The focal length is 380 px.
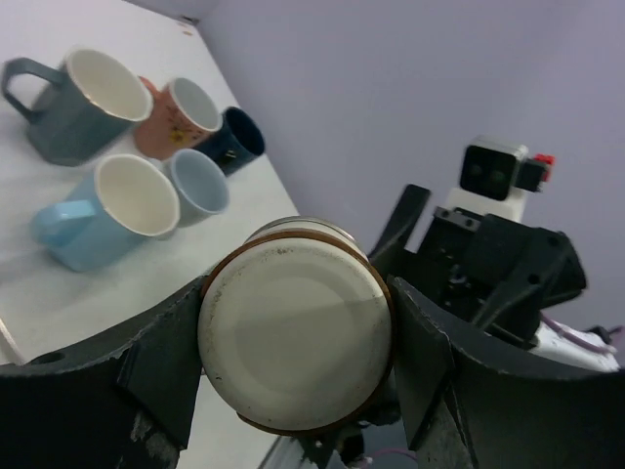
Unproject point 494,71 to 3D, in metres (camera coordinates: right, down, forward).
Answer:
(0.313, -0.295, 0.671)

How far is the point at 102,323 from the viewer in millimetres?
372

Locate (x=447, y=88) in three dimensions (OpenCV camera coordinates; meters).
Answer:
(0.241, -0.278, 0.706)

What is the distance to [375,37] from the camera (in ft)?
2.39

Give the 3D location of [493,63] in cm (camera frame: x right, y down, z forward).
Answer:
(31.0, -30.9, 66.8)

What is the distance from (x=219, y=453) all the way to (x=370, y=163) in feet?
1.92

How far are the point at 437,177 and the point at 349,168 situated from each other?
0.18m

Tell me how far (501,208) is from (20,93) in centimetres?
49.8

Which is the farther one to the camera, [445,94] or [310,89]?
[310,89]

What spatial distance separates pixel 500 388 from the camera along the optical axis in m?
0.07

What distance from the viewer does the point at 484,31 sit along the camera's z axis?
66.2 cm

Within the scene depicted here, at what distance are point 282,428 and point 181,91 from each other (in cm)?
47.7

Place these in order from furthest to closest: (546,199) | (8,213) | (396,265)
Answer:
(546,199), (8,213), (396,265)

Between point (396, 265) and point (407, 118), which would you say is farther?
point (407, 118)

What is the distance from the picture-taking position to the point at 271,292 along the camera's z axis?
123 mm

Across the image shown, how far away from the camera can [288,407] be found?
0.12m

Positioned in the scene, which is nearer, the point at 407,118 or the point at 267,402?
the point at 267,402

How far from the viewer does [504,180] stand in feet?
0.95

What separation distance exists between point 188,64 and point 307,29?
24.9 centimetres

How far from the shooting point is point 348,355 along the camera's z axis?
4.94 inches

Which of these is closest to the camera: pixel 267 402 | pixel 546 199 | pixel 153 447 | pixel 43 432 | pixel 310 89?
pixel 43 432

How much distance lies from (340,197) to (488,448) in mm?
776

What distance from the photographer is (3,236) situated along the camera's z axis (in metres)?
0.33
